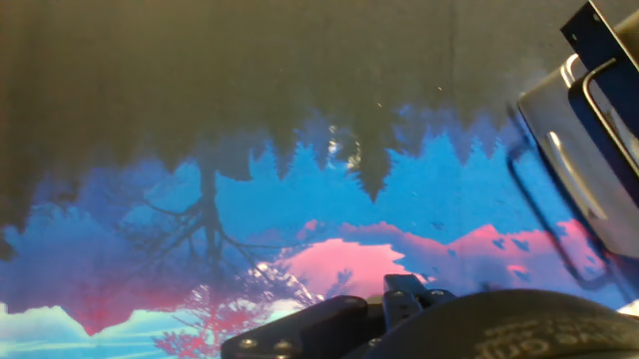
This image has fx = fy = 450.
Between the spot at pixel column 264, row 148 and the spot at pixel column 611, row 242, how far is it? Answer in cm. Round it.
32
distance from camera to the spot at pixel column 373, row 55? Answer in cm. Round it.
43
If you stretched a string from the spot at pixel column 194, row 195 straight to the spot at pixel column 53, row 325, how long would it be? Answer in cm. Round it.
18
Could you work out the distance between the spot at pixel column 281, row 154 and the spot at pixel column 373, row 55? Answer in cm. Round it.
13
